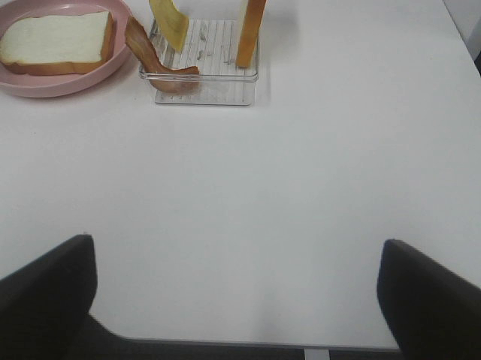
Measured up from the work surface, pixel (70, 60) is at 0.025 m.
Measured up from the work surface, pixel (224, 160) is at 0.000 m.
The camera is 0.327 m above the work surface.
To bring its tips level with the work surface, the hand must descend 0.210 m.
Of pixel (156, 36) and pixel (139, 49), pixel (139, 49) is higher.
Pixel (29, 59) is 0.024 m above the work surface.
